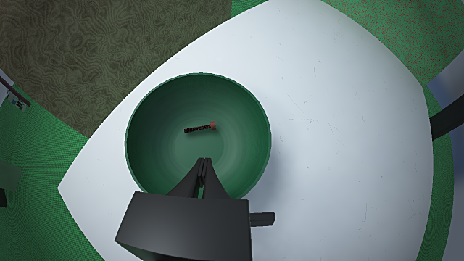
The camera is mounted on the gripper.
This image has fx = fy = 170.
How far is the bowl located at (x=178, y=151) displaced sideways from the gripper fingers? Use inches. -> Roughly 1.8 inches to the left.
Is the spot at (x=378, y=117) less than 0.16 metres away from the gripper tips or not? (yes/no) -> no
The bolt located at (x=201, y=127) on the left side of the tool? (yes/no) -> yes
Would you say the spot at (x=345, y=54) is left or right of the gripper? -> Pretty sure it's right.
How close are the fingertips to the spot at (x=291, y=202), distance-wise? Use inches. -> Distance is 5.0 inches.
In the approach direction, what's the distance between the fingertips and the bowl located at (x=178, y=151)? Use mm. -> Something like 55 millimetres.
